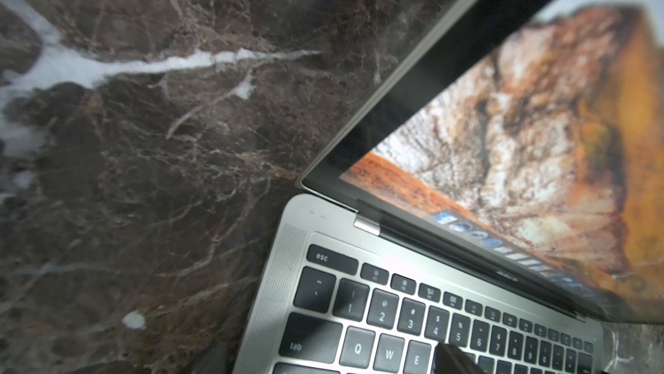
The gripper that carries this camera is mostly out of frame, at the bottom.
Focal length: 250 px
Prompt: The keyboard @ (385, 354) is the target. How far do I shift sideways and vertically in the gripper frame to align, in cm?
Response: Right 2.6 cm, down 2.2 cm.

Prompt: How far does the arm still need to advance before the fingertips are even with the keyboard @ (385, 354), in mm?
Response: About 15 mm.

